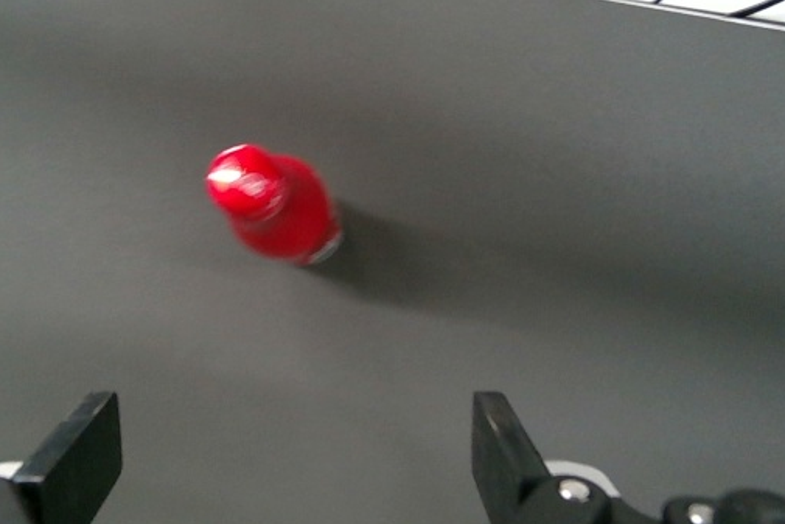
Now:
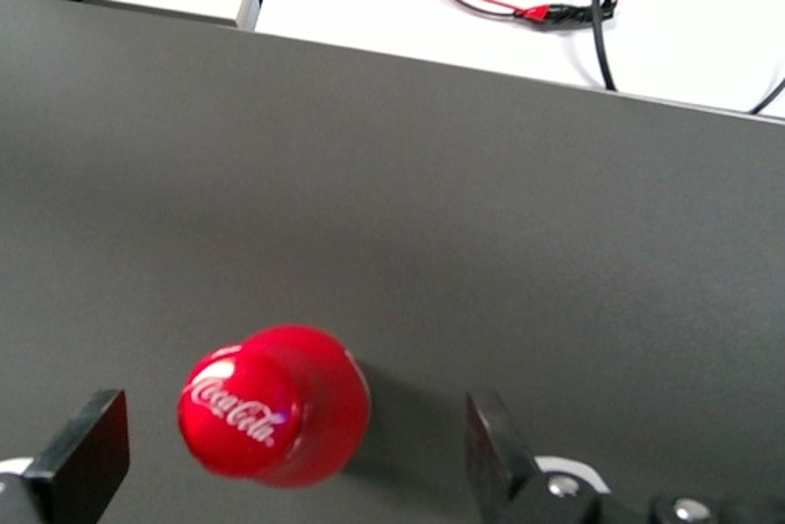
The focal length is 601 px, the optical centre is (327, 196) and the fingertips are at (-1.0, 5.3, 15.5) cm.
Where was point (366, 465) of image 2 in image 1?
[336, 274]
